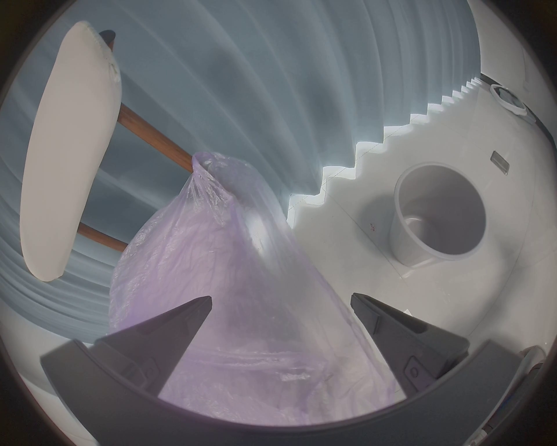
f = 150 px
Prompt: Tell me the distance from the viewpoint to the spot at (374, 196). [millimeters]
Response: 518

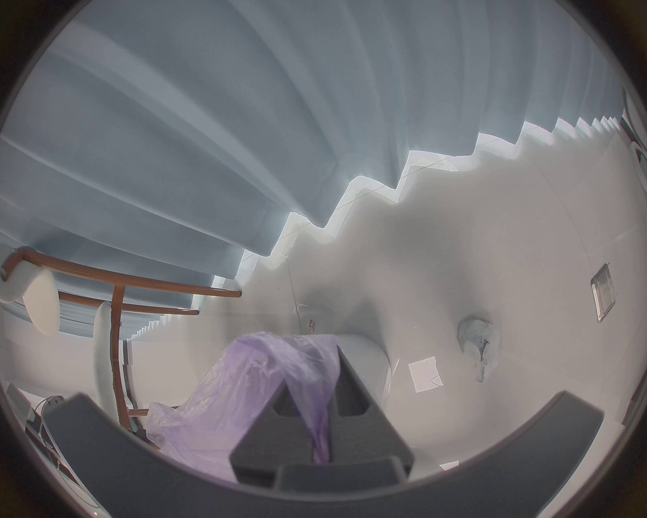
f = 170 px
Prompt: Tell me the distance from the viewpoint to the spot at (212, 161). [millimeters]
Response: 288

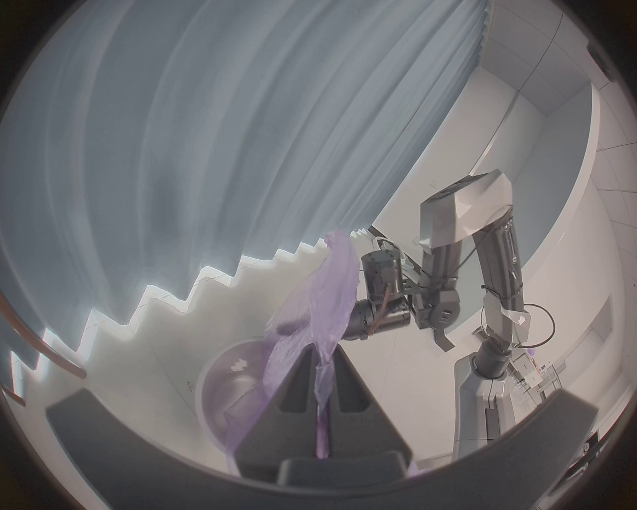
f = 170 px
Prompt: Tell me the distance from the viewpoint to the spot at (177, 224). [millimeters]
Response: 314

